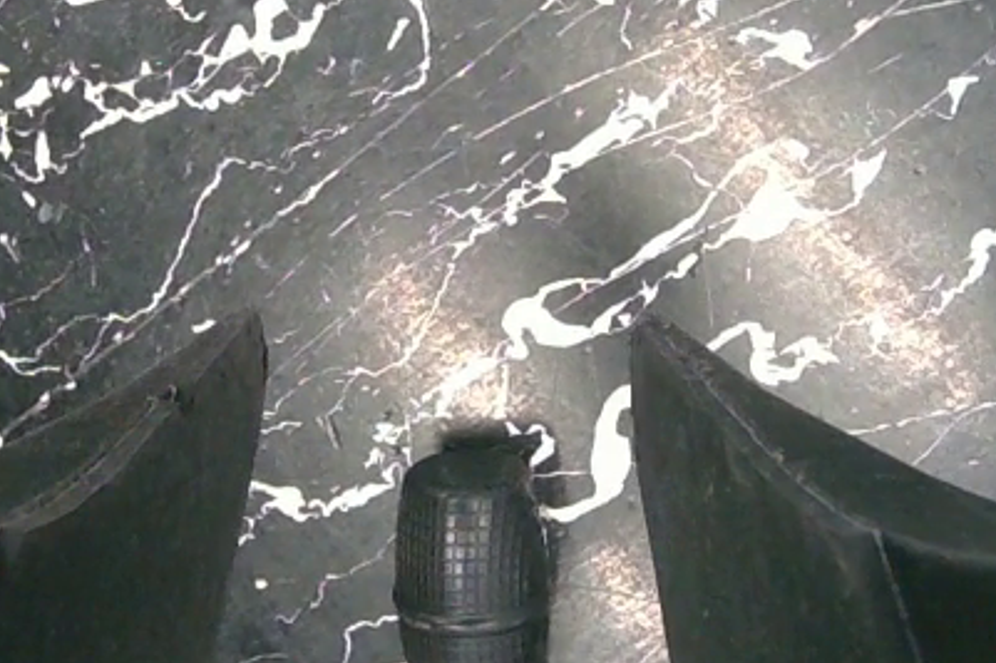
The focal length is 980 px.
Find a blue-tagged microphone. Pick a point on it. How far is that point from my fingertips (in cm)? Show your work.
Where the fingertips would meet: pixel (443, 338), depth ≈ 14.9 cm
Blue-tagged microphone: pixel (470, 594), depth ≈ 26.1 cm
Forward = object depth − fingertip depth = 26.1 − 14.9 = 11.2 cm
Right of the fingertips ≈ 0.6 cm
Down from the fingertips ≈ 8.4 cm
Straight-line distance = √(forward² + right² + down²) = √(11.2² + 0.6² + 8.4²) = 14.0 cm
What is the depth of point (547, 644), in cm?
27.9
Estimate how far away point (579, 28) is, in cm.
29.4
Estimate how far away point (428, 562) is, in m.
0.264
